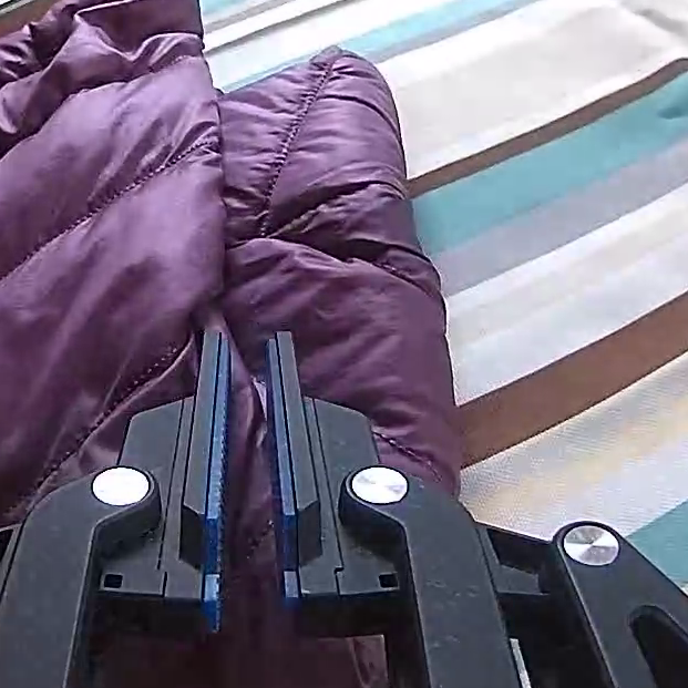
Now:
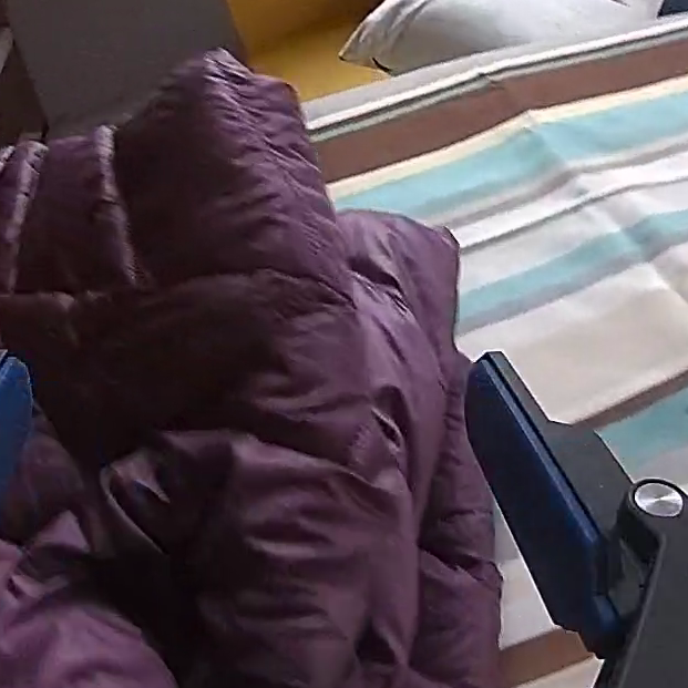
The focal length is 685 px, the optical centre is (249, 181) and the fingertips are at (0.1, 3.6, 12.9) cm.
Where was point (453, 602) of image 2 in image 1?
[353, 299]
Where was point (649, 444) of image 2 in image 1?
[620, 149]
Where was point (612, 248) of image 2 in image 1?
out of view
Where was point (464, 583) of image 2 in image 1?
[364, 273]
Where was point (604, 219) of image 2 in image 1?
out of view
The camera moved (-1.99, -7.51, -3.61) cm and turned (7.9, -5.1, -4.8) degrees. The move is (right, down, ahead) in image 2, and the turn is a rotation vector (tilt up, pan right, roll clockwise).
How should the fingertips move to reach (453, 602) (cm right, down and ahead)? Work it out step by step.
Match in image 1: (353, 299)
Lens distortion: too large to triangulate
Depth: about 16.6 cm
Right of the camera: about 6.0 cm
Down from the camera: about 12.3 cm
From the fingertips = (right, down, depth) - fingertips = (6.0, 12.3, 16.6) - (0.1, 3.6, 12.9) = (5.9, 8.7, 3.7) cm
Would closing now pinch that exact spot? no
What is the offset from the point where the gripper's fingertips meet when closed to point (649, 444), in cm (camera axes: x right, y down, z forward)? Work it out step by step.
Match in image 1: (620, 149)
Lens distortion: too large to triangulate
Depth: about 21.6 cm
Right of the camera: about 15.4 cm
Down from the camera: about 10.1 cm
From the fingertips = (right, down, depth) - fingertips = (15.4, 10.1, 21.6) - (0.1, 3.6, 12.9) = (15.3, 6.5, 8.7) cm
Would closing now pinch that exact spot? no
